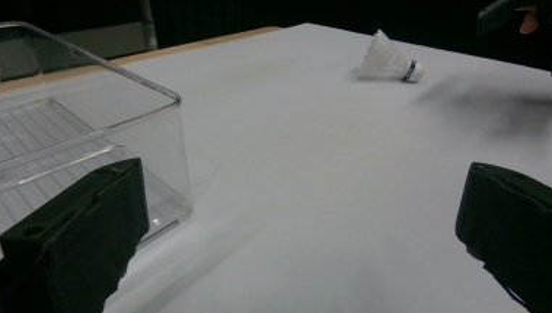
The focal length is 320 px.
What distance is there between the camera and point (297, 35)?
1.956 feet

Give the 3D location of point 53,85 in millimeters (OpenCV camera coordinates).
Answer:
(-217, -69, 303)

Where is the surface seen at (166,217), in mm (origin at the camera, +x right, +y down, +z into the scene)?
(-66, 37, 190)

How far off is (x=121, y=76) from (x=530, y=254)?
20.5 centimetres

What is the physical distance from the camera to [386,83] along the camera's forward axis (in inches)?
16.18

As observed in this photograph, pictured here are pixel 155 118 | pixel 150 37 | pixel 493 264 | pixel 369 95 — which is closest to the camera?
pixel 493 264

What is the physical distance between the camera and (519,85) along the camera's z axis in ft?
1.423

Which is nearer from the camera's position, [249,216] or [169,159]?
[169,159]

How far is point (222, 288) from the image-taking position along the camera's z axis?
159 millimetres

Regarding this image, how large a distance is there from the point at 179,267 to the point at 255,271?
4.1 centimetres

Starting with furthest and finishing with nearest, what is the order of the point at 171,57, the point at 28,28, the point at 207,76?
1. the point at 171,57
2. the point at 207,76
3. the point at 28,28

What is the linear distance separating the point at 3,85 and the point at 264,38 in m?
0.391

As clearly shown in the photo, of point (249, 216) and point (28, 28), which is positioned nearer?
point (249, 216)

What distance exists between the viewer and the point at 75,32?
145.4 cm

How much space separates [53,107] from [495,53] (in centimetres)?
67.6

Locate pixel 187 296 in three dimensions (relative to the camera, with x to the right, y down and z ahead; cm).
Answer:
(-4.4, 6.9, 15.5)

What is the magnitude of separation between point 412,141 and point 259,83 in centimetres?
19.4

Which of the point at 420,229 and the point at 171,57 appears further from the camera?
the point at 171,57

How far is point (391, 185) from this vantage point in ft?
0.776

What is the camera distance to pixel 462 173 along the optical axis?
25.4cm

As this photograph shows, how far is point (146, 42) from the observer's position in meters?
1.678

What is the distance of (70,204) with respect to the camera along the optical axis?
0.061 meters

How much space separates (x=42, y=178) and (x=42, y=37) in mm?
210
